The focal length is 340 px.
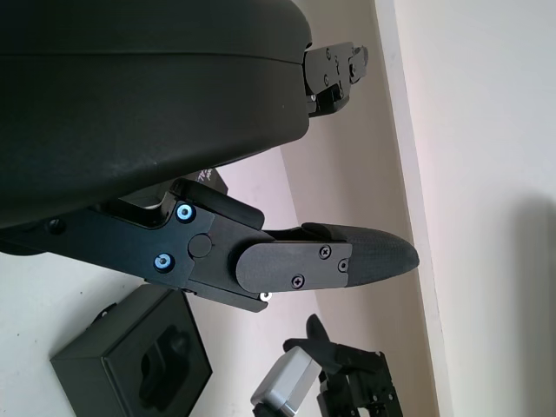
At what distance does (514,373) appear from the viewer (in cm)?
73.3

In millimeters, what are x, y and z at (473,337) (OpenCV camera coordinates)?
(419, 282, 720)

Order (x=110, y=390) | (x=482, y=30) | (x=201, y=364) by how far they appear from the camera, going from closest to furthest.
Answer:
(x=110, y=390)
(x=201, y=364)
(x=482, y=30)

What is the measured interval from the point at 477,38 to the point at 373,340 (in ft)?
2.036

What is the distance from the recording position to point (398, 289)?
2.317 feet

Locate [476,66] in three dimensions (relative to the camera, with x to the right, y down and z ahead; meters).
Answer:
(0.332, -0.231, 0.563)

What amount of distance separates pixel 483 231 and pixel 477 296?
0.470 ft

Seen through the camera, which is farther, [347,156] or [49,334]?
[347,156]

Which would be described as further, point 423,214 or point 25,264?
point 423,214

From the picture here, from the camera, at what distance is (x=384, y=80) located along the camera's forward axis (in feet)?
1.916

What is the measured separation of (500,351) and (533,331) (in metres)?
0.077

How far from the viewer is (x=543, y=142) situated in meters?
0.587

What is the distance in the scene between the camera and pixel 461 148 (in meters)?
0.606

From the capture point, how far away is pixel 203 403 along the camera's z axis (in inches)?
12.95

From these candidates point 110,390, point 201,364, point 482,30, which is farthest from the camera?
point 482,30

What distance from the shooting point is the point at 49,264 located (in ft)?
0.691

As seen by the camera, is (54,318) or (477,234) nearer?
(54,318)

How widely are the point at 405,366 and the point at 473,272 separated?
26.7cm

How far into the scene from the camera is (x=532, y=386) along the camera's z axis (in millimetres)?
738

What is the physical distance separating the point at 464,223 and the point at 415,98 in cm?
25.6

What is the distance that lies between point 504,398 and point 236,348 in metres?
0.711

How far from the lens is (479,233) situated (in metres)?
0.649

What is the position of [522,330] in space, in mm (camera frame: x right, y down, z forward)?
(509, 260, 700)
